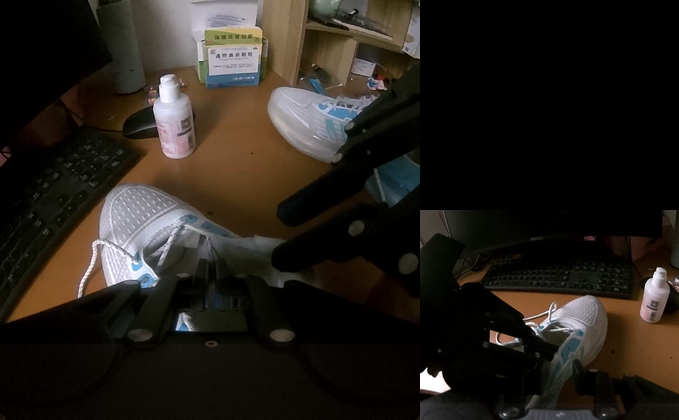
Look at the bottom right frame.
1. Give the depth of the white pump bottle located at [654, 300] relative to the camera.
Its depth is about 23.0cm.
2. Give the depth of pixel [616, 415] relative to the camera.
Its depth is about 4.7cm.
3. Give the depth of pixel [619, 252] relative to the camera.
Its depth is about 41.6cm.
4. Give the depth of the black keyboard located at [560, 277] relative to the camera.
Its depth is about 38.8cm.
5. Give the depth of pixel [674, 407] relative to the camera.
Its depth is about 4.3cm.
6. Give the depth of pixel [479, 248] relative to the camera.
Its depth is about 40.7cm.
